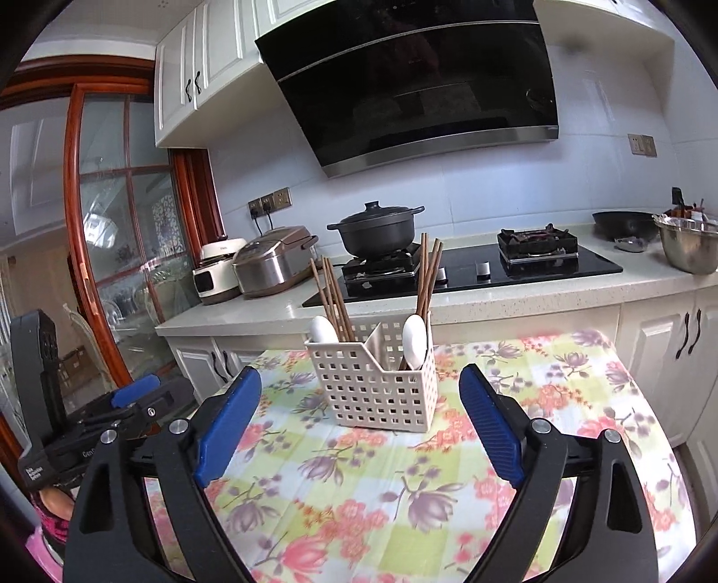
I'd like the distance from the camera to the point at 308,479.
About 11.4 inches.
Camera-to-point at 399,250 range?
It's roughly 30.1 inches from the lens.
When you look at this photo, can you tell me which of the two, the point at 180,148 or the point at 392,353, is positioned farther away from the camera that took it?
The farther one is the point at 180,148.
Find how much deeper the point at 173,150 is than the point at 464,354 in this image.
by 24.7 inches
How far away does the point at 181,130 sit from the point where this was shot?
Roughly 35.0 inches from the viewpoint.
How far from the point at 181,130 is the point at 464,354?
Somewhere around 54.6 inches.
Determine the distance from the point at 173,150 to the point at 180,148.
Around 1.6 inches.
